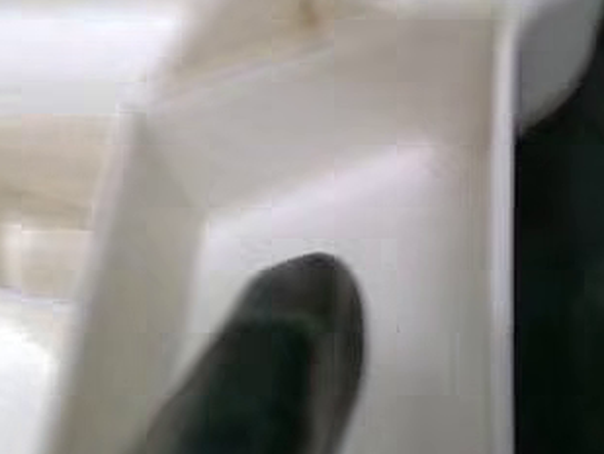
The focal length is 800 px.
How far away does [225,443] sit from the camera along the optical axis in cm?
6.0

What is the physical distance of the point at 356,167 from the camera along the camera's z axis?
163 mm

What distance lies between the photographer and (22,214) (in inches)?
6.36

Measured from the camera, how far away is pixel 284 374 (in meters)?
0.07

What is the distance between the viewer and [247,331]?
0.07 m

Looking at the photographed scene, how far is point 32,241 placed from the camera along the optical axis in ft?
0.55

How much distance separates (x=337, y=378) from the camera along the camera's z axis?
78 mm
